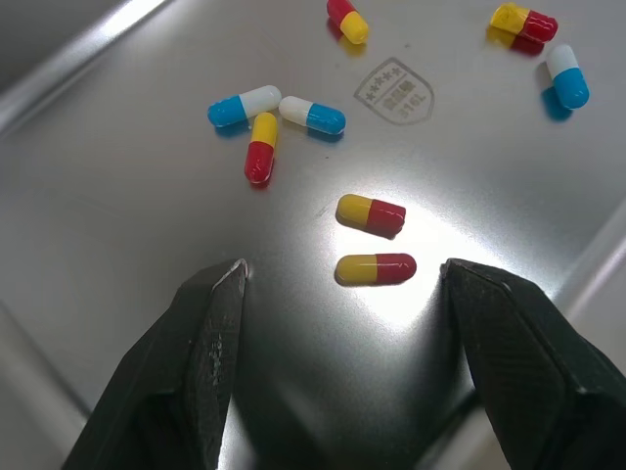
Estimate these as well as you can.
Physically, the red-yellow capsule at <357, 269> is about 0.021 m in length.
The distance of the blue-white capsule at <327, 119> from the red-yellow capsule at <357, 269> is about 0.045 m.
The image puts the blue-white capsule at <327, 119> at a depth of 0.114 m.
